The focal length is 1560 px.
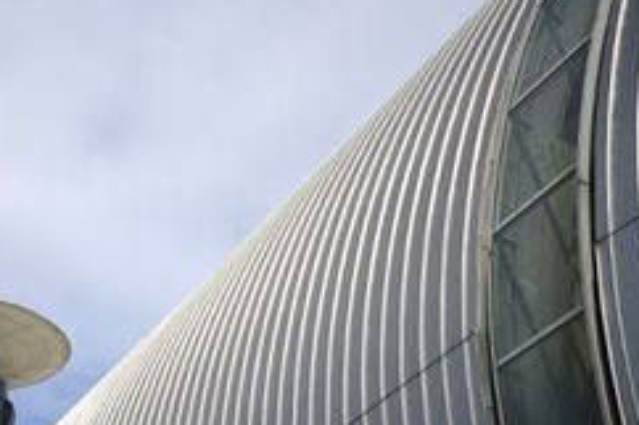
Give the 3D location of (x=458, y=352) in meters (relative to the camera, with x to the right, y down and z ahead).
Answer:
(1.18, 1.20, 13.36)

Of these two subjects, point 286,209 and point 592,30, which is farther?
point 286,209

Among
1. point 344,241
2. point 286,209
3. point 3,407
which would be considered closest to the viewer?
point 344,241

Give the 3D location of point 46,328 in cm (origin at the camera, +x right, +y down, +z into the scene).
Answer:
(-1018, 433, 5778)

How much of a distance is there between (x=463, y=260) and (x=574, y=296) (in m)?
1.97

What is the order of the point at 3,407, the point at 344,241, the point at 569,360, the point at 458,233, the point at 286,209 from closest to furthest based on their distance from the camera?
the point at 569,360 → the point at 458,233 → the point at 344,241 → the point at 286,209 → the point at 3,407

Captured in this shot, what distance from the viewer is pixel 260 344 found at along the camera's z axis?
1785 centimetres

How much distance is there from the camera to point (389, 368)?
1446 centimetres

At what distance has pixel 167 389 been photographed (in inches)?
811

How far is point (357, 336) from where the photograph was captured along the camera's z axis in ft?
50.4

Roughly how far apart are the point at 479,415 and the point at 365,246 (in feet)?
12.2

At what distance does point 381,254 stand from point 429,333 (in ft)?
6.22

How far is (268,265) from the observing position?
63.9 ft

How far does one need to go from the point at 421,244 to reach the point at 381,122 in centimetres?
434

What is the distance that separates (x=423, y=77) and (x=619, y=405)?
7.80 m

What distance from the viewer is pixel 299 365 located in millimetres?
16416

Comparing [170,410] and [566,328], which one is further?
[170,410]

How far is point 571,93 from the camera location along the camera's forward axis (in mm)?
13102

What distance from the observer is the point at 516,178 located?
13596 millimetres

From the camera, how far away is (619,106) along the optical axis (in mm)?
11953

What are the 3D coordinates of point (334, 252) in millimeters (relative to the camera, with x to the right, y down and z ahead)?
(157, 436, 17140)

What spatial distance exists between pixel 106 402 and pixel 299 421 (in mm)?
8832

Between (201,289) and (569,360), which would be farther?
(201,289)
